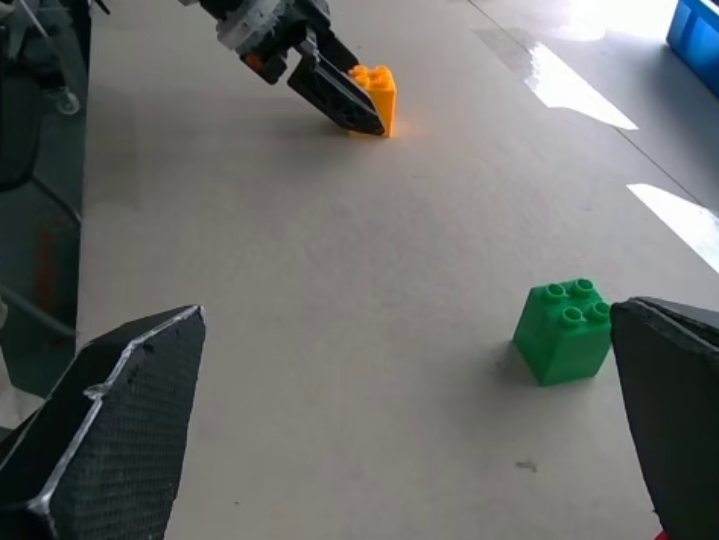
Input: distance from the spot at x=362, y=288 to the green cube at x=563, y=329?
A. 10.7 cm
B. 5.5 cm
C. 2.9 cm
Output: A. 10.7 cm
Input: How far is the spot at x=585, y=384 away from the spot at x=519, y=405?
A. 2.2 cm
B. 6.4 cm
C. 3.7 cm
Output: C. 3.7 cm
Input: What's the distance from my viewpoint to the spot at x=345, y=409?
A. 53.4 cm
B. 26.6 cm
Output: B. 26.6 cm
